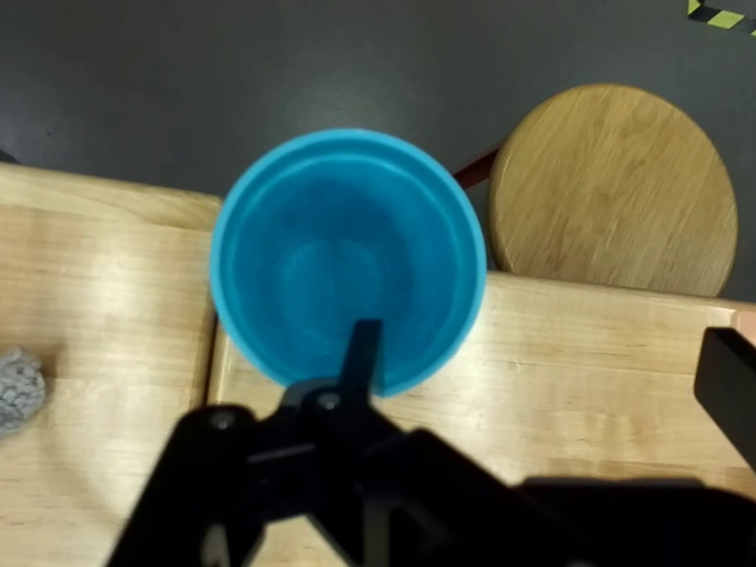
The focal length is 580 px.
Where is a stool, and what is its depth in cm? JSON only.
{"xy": [615, 189], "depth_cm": 70.3}
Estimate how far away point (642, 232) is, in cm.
70.7
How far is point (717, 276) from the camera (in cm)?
72.7
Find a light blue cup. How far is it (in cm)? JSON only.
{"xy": [327, 236], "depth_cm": 26.6}
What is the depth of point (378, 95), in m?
1.379
